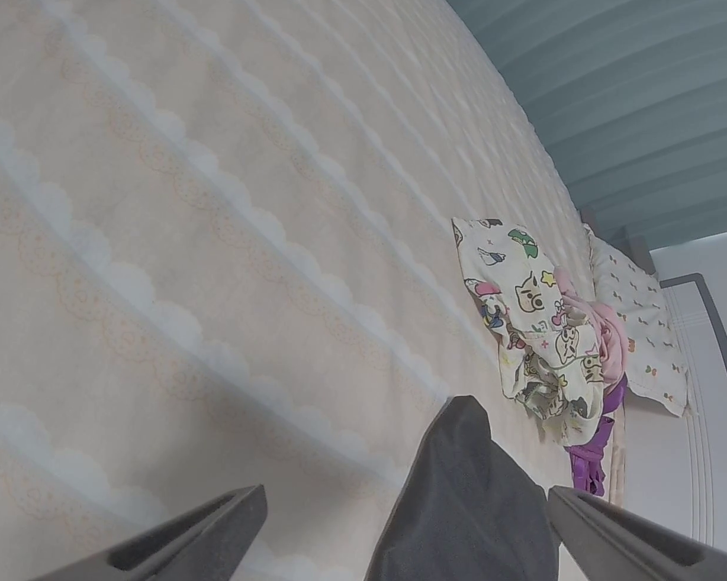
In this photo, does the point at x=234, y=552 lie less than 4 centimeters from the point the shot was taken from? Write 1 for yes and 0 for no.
0
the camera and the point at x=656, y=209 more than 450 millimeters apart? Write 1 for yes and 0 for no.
1
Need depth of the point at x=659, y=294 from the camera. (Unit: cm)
approx. 91.4 centimeters
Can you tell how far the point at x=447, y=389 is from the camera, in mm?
approx. 238 millimeters
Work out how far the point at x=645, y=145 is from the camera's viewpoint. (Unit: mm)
approx. 985 millimeters
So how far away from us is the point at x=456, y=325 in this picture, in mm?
approx. 273 millimeters
